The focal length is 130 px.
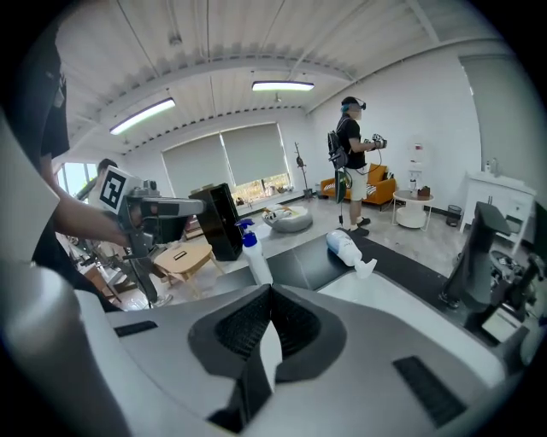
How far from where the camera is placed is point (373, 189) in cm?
203.9

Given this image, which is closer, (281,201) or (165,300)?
(165,300)

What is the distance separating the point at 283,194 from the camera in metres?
3.939

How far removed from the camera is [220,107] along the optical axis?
2.332 meters

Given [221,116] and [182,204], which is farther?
[221,116]

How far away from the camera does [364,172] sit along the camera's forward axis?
125.5 centimetres

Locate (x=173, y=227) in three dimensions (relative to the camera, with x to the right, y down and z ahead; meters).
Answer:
(-0.191, 0.011, 0.213)

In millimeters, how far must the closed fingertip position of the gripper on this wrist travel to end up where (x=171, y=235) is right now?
224

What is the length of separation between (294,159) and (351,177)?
9.216 ft

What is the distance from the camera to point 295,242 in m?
1.859

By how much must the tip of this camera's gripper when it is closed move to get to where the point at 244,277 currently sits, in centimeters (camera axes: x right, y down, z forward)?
(-7.5, 10.9, 24.4)

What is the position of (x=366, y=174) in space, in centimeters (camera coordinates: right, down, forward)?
(110.4, -55.5, 127.6)

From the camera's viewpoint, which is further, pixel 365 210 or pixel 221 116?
pixel 221 116

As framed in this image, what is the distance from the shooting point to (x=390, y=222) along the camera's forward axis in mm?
1615

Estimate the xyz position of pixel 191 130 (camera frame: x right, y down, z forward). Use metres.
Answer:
(-2.123, -2.420, 2.663)

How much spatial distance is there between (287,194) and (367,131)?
8.861 ft

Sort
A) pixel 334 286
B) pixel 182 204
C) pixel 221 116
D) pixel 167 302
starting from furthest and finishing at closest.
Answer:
pixel 221 116, pixel 167 302, pixel 334 286, pixel 182 204

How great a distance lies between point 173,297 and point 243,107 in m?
4.157

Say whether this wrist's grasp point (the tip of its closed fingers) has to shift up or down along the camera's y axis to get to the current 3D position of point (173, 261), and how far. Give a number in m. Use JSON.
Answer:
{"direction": "down", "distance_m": 0.393}

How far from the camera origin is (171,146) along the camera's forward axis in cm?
264.8

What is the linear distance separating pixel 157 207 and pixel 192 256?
4.385 ft

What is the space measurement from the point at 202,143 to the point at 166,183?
151.2 cm

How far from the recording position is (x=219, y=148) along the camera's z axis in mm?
3125

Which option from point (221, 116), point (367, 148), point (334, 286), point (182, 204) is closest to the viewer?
point (182, 204)

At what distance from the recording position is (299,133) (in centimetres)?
350.7

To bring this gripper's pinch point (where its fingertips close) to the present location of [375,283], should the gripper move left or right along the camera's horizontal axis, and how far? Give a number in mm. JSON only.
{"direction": "right", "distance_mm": 239}

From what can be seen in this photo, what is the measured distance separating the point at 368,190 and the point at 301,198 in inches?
85.02
